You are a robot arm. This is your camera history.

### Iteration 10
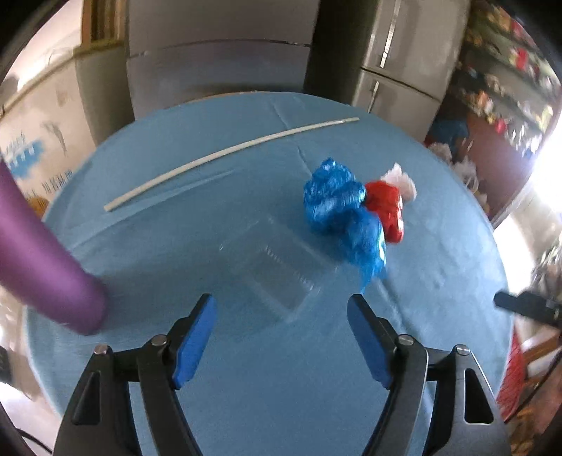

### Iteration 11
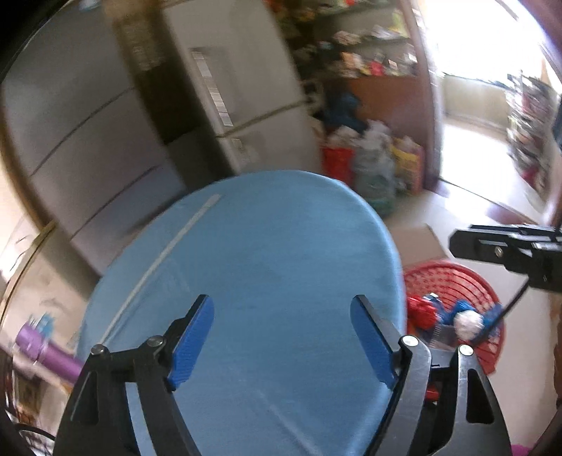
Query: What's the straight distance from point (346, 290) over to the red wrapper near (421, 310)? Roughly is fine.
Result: 155 mm
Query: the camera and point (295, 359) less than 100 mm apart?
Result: no
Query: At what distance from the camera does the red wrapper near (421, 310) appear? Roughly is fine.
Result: 297 mm
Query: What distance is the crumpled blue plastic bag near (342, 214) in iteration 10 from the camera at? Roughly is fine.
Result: 196 mm
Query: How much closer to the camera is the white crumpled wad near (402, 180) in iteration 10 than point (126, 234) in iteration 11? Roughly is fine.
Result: 461 mm
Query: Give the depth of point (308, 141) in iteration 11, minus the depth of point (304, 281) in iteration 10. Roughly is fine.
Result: 874 mm
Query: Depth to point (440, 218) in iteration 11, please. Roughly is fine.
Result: 1028 mm
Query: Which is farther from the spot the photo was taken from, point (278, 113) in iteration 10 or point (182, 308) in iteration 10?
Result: point (278, 113) in iteration 10
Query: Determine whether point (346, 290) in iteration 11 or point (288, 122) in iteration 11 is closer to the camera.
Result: point (346, 290) in iteration 11
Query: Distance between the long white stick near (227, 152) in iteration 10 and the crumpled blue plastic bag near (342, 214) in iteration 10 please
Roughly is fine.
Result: 204 mm
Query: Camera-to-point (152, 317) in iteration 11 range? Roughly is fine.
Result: 363 mm
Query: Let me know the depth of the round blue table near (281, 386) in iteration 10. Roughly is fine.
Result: 143 mm
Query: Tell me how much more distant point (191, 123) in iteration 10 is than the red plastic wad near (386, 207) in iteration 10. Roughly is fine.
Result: 141 mm
